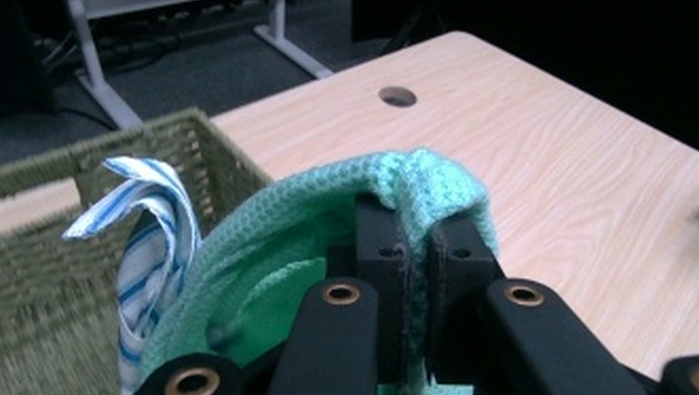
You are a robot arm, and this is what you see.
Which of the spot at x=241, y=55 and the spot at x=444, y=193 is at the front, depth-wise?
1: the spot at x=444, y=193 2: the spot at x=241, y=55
1
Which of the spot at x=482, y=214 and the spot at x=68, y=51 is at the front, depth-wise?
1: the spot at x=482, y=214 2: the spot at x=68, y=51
1
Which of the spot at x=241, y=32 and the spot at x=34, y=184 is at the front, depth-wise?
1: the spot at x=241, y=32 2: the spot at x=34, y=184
2
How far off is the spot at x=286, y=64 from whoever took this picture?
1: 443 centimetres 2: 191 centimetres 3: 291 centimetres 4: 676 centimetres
2
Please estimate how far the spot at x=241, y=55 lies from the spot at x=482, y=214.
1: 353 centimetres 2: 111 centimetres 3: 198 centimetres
3
